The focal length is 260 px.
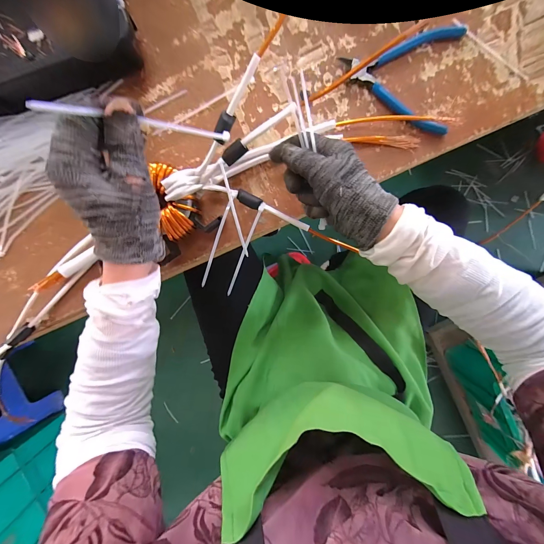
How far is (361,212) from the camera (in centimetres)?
22.6

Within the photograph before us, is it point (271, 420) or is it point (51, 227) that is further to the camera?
point (51, 227)

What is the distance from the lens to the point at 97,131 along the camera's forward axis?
0.605ft

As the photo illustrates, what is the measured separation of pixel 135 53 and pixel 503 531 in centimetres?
57.8

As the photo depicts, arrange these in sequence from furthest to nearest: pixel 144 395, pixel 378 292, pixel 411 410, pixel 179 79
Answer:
pixel 378 292 > pixel 411 410 > pixel 179 79 > pixel 144 395

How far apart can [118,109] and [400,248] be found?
0.809 feet

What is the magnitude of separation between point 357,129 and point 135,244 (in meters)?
0.290

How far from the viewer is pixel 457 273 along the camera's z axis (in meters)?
0.230

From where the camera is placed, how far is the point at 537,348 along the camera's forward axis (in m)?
0.226

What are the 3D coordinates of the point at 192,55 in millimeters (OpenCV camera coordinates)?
(-100, -273, 321)

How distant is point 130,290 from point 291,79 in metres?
0.312

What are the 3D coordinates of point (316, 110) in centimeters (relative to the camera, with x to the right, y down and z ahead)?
(5.6, -20.2, 31.9)

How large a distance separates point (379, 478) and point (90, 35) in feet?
1.922

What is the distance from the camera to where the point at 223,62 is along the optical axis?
1.054ft

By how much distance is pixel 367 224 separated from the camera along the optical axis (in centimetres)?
23.1

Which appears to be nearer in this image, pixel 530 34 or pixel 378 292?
pixel 530 34

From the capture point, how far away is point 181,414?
1137 millimetres

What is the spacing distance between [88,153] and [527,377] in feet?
1.344

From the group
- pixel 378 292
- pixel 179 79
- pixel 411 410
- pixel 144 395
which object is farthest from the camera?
pixel 378 292

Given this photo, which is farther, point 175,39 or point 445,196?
point 445,196

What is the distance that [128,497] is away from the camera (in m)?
0.214

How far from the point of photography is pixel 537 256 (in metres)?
1.050

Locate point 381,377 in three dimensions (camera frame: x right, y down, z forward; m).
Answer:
(0.175, 0.169, 0.410)
